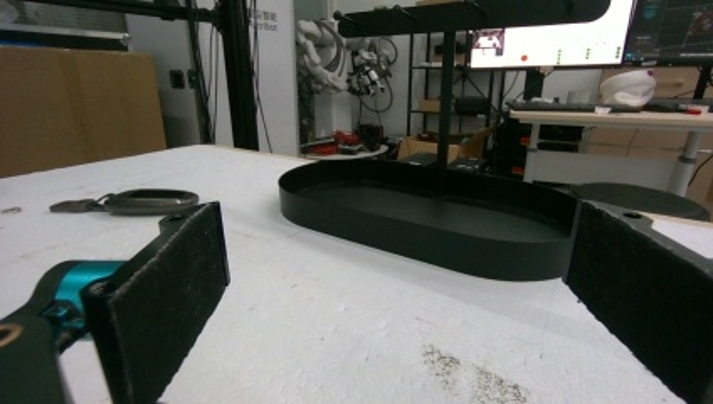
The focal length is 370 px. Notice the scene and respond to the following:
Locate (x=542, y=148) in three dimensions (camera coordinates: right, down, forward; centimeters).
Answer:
(90.9, -25.7, 177.8)

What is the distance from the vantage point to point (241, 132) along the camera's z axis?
58.45 inches

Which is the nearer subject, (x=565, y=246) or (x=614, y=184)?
(x=565, y=246)

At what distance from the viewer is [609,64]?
4.792ft

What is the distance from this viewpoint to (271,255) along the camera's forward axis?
0.282 m

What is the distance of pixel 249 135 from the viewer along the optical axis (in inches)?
58.77

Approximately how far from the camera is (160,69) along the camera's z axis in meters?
2.162

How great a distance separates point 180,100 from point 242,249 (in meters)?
2.195

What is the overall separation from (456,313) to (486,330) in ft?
0.065

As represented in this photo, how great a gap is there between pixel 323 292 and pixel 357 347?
0.181 feet

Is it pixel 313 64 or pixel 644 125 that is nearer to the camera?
pixel 644 125

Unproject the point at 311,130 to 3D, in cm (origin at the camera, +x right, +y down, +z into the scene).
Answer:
(-39.8, -64.1, 329.6)

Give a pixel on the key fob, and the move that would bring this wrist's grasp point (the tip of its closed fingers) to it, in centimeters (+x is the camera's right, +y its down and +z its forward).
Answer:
(133, 202), offset (-23.3, -0.5, 25.4)

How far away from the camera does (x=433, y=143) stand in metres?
2.738

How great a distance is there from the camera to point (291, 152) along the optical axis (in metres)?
2.749

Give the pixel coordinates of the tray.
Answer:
(438, 223)

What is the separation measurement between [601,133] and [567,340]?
1936mm

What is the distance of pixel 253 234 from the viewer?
1.048 ft

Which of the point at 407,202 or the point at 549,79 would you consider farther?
the point at 549,79
